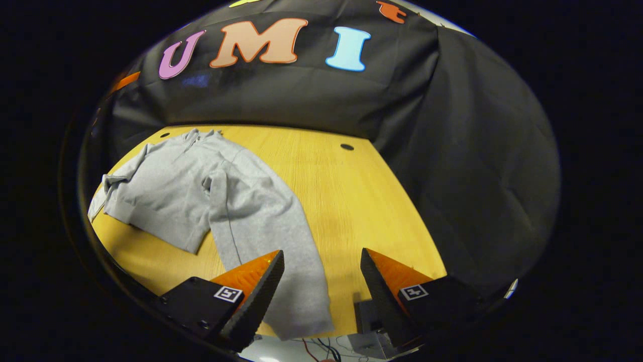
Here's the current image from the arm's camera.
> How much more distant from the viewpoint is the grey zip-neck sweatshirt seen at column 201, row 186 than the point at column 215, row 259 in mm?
101
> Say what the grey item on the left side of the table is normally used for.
Wearing on the upper body
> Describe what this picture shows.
A two-fingered gripper faces a yellow wooden table with a grey long-sleeved garment on it, in front of a black cloth backdrop with colourful letters.
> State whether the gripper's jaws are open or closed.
The gripper's jaws are open.
